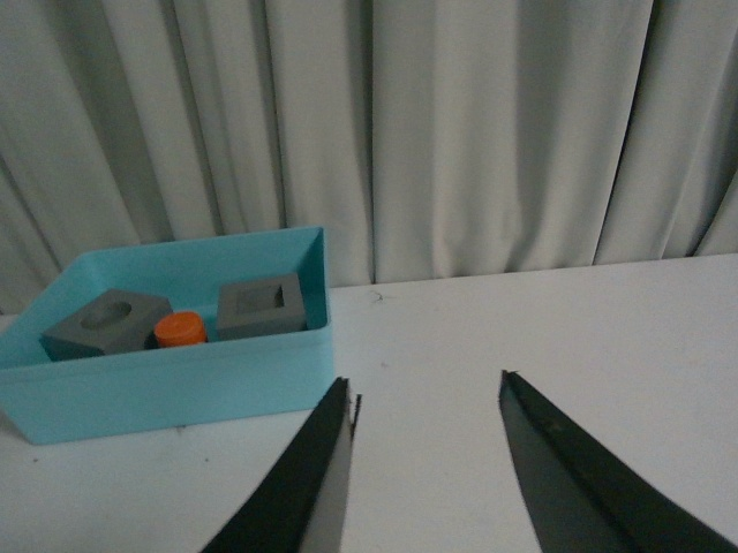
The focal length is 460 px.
**Question:** Between the surface at (242, 519) and the surface at (705, 325), which is nearer the lens?
**Answer:** the surface at (242, 519)

**Question:** What depth would a depth sensor at the camera report for the surface at (459, 376)? Use m.
**Answer:** about 0.497 m

**Question:** depth of the surface at (507, 216)
Use m.
**Answer:** about 0.626 m

**Question:** What's the range from the camera to the surface at (215, 68)? Use m.
**Answer:** about 0.496 m

